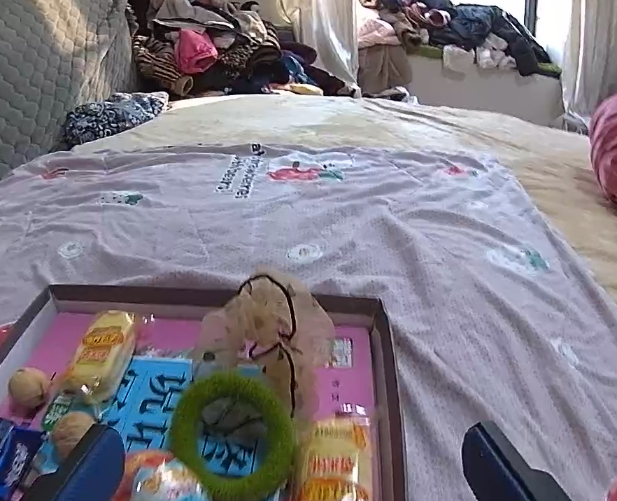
Looking at this photo, is the spot at pixel (594,178) farther from the camera than the blue packet at (10,464)? Yes.
Find the depth of the spot at pixel (284,21). The camera is 220.7cm from the spot at pixel (284,21).
Given the spot at pixel (503,140) and the spot at pixel (159,495), return the one farther from the camera. It's the spot at pixel (503,140).
Give the depth of the spot at pixel (257,210) relative to the camera. About 51.9cm from the camera.
i need the depth for the spot at pixel (479,383) Somewhere near 29.0cm.
